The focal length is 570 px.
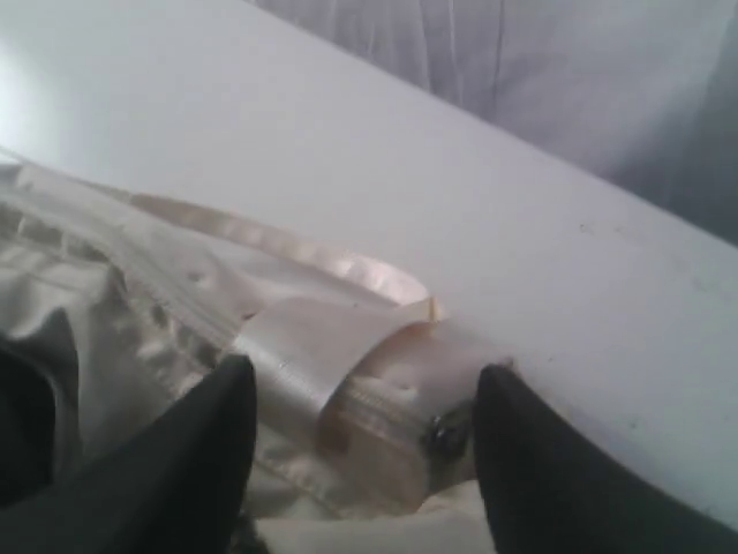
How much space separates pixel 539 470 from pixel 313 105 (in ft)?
1.384

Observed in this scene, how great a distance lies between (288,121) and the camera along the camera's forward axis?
0.463 m

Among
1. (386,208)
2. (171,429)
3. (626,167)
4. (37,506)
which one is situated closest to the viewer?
(37,506)

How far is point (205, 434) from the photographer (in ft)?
0.283

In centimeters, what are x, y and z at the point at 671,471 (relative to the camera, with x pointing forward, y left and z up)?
(28.2, -14.9, -10.7)

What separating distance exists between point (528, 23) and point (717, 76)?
5.84 inches

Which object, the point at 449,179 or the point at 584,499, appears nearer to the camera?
the point at 584,499

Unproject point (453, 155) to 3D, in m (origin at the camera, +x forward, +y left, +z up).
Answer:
(0.419, -0.063, 0.072)

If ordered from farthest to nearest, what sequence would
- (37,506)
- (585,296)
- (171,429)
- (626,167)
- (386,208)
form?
(626,167) > (386,208) > (585,296) > (171,429) > (37,506)

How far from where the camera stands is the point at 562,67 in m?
0.460

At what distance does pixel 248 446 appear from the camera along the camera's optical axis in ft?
0.374

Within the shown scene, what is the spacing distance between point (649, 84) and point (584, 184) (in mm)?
94

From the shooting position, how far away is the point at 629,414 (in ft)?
0.981

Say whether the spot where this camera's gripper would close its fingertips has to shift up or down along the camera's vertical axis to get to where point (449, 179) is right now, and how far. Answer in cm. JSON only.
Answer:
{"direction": "up", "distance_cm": 8.4}

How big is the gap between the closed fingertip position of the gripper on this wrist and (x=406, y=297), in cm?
22.9

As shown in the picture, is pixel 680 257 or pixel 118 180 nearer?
pixel 680 257

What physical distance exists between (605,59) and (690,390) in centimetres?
24.7

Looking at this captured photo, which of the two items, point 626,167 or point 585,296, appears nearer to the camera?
point 585,296

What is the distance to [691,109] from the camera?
397mm

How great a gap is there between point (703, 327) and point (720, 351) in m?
0.015

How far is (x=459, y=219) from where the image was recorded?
1.262ft

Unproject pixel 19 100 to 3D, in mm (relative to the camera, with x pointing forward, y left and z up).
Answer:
(527, 320, 139)

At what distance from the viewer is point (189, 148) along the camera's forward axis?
0.462 m

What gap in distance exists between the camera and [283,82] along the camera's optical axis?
19.36 inches

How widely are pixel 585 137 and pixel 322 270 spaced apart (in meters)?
0.273

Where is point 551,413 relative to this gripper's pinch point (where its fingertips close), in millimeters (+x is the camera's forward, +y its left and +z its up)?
(-25, -31, 5)

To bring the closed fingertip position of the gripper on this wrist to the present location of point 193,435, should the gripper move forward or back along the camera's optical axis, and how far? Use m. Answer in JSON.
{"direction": "back", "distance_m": 0.036}
